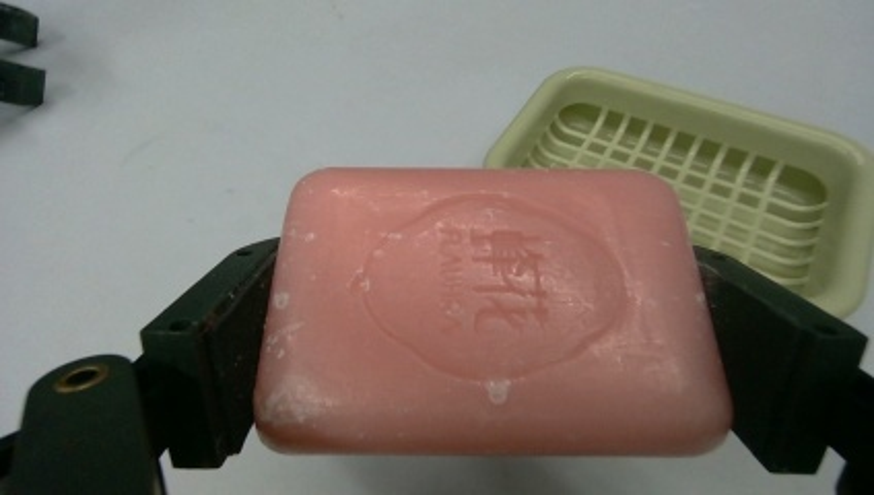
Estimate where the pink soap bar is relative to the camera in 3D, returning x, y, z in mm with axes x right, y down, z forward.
[8, 11, 71]
